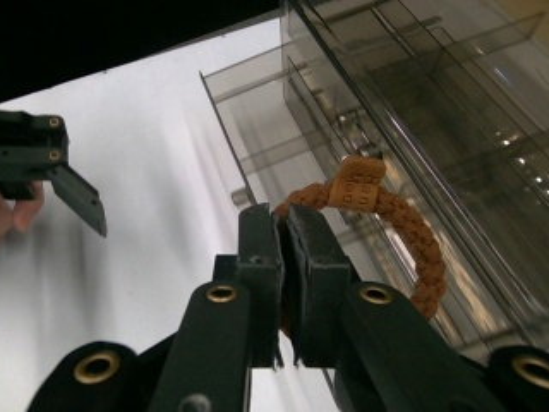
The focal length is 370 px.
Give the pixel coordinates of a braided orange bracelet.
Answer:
(400,232)

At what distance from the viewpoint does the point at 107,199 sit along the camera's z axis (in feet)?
0.970

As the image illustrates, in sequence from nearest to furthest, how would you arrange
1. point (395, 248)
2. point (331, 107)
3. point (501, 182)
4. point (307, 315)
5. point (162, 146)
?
point (307, 315) < point (331, 107) < point (395, 248) < point (501, 182) < point (162, 146)

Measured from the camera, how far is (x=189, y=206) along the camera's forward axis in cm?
28.9

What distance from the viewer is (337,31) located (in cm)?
27.4

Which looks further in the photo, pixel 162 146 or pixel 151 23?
pixel 151 23

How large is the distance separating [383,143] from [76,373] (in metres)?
0.170

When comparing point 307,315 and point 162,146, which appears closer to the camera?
point 307,315

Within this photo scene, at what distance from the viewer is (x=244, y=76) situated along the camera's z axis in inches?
10.84

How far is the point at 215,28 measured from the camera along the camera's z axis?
1.238m

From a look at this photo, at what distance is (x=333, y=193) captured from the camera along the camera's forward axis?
9.1 cm

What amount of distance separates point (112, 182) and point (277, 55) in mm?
168

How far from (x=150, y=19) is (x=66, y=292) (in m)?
1.024

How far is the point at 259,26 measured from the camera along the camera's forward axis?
0.385 m

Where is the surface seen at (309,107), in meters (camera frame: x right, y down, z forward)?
(0.026, -0.074, 0.283)

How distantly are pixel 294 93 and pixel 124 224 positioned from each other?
17.1cm

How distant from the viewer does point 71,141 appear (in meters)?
0.326

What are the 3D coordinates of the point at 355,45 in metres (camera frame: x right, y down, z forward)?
(0.062, -0.123, 0.292)
